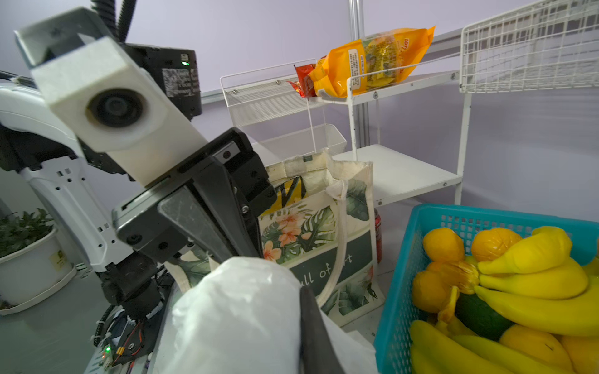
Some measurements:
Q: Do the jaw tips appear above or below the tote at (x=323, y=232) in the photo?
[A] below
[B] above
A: [A] below
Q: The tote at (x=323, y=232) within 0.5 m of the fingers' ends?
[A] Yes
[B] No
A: [A] Yes
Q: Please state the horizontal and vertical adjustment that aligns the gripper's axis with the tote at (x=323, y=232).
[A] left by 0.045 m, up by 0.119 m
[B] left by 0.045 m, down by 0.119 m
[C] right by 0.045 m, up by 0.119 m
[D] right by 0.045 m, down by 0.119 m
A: [D] right by 0.045 m, down by 0.119 m
